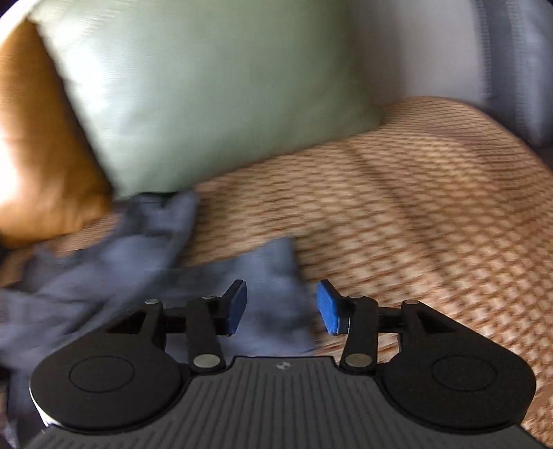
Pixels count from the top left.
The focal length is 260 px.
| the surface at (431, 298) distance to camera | 170 mm |
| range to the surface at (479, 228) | 191 mm |
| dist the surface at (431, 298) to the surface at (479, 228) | 92 mm |
